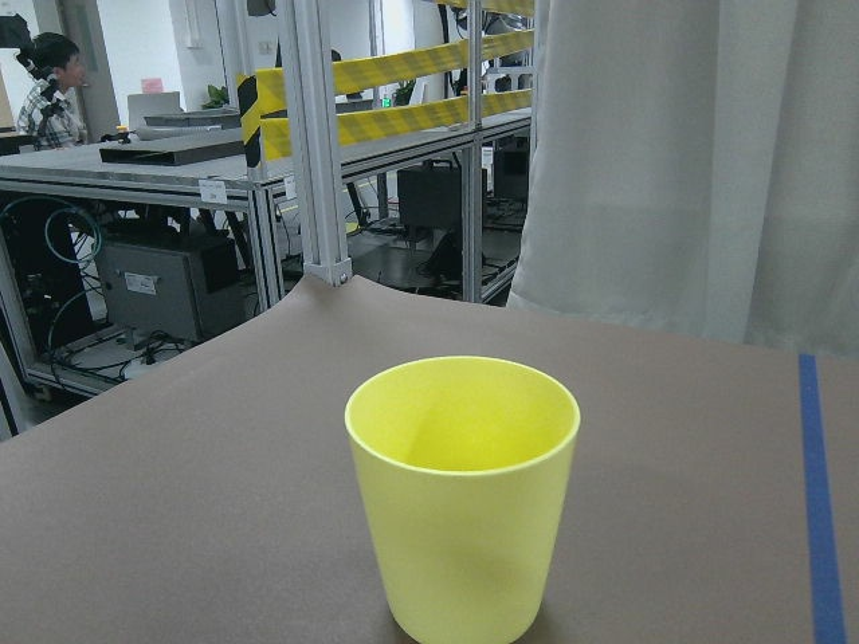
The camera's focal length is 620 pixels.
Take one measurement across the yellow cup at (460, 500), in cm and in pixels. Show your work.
Real size ≈ 6.4 cm
Endpoints: (363, 500), (563, 500)
Size in the image = 563 - 363 = 200 px
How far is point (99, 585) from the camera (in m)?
0.260
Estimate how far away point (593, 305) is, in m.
1.104
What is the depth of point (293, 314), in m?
0.539
